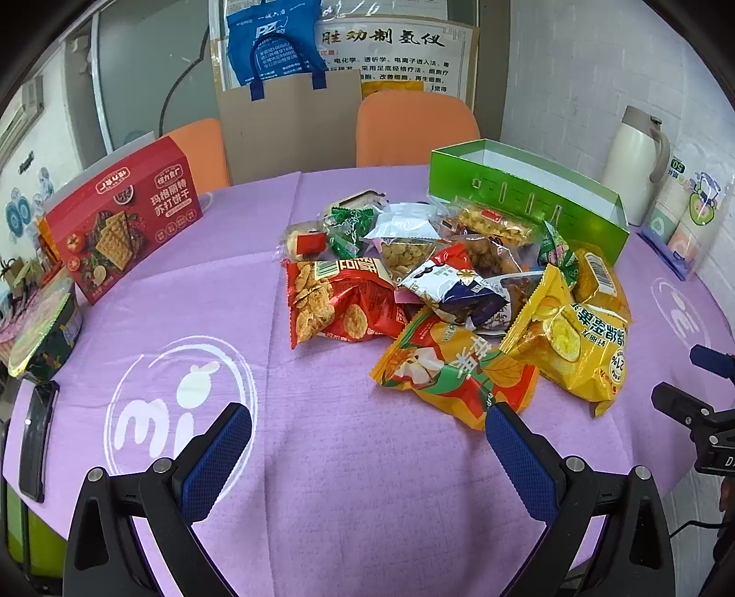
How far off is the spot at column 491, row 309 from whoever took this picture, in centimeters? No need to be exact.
17cm
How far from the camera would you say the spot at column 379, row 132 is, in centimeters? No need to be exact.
61cm
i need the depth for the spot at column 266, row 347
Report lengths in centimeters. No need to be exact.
20cm
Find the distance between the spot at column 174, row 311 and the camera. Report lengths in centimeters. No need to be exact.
23cm
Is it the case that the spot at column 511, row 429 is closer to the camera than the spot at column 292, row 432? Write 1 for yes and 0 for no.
1
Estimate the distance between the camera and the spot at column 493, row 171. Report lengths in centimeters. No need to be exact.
29cm
